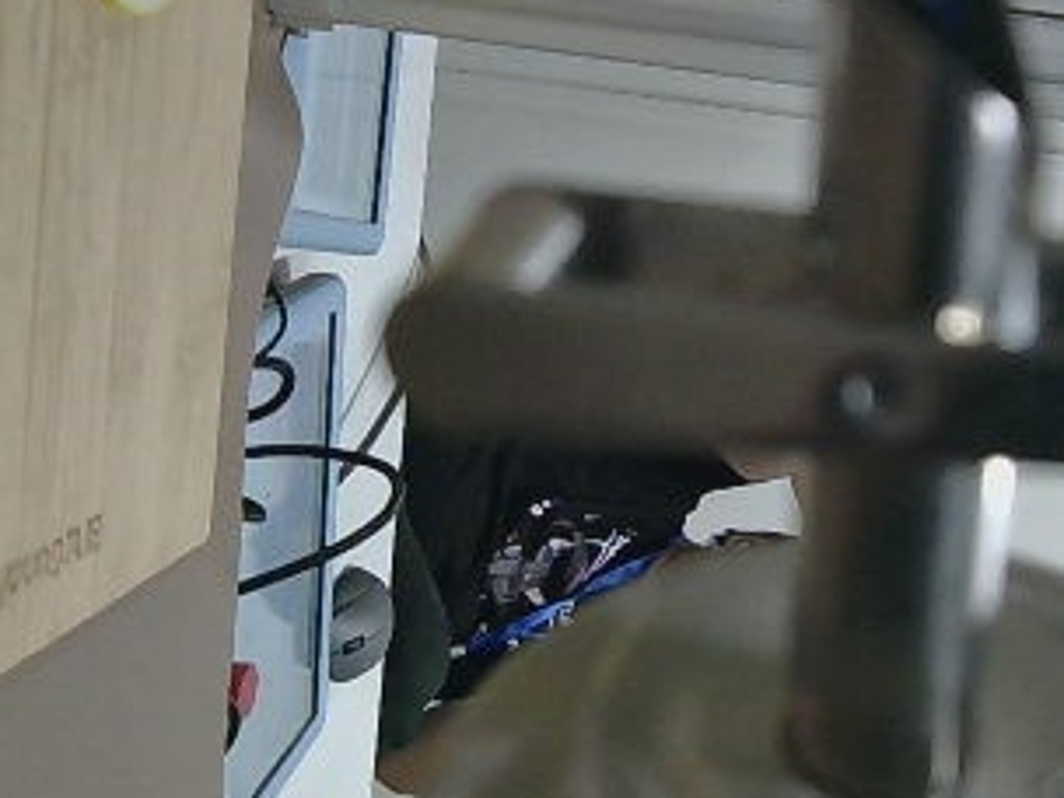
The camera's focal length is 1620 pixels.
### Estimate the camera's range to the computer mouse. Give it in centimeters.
Roughly 116 cm

